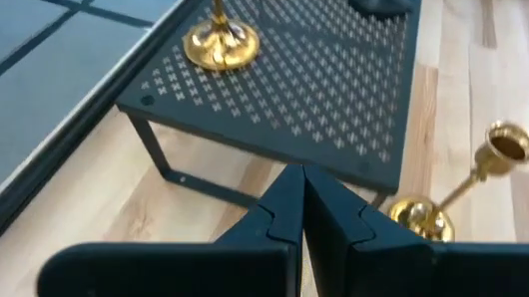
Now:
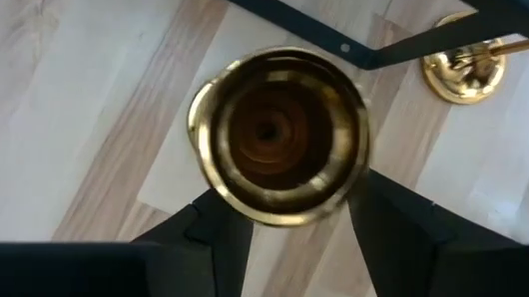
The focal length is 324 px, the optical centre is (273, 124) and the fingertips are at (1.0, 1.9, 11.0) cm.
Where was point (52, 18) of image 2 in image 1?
[147, 233]
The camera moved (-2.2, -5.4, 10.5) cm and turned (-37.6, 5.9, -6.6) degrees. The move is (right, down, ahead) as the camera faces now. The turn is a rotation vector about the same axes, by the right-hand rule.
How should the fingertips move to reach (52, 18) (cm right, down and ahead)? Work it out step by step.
Match in image 1: (147, 233)
Lens distortion: small
With the camera's turn undone = (147, 233) rotated by (37.6, -5.9, 6.6) degrees = (104, -6)
Parallax in x = 104 − 52 = 52 px
Pixels from centre = 104 − 273 = -169 px
Depth = (focal length × move right − pixels from centre × move ahead) ÷ parallax = (324 × (-2.2) − (-169) × 10.5) ÷ 52 = (-712.8 − (-1774.5)) ÷ 52 = 1061.7 ÷ 52 = 20.4 cm
Right of the camera ≈ -14.1 cm
Down from the camera ≈ -6.8 cm
Offset = (right, down, depth) − fingertips = (-14.1, -6.8, 20.4) − (1.0, 1.9, 11.0) = (-15.1, -8.7, 9.4) cm
Between the fingers? no
